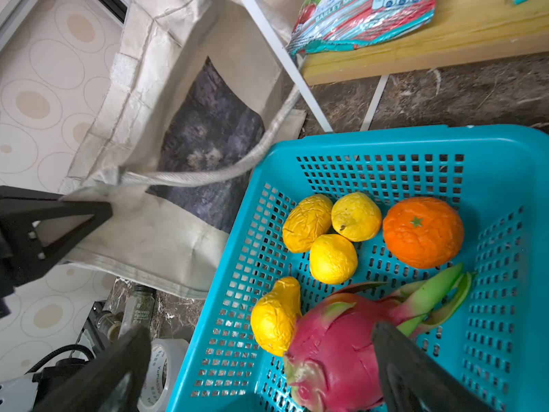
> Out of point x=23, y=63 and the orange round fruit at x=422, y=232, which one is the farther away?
Point x=23, y=63
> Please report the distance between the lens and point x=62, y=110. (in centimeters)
55.4cm
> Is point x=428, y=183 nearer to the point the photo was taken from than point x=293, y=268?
Yes
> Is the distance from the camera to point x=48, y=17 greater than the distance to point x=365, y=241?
Yes
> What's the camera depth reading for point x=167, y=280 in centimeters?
28.2cm
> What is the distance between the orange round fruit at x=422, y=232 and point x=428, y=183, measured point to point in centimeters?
4.8cm
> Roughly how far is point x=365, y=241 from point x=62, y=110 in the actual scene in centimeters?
75.3cm
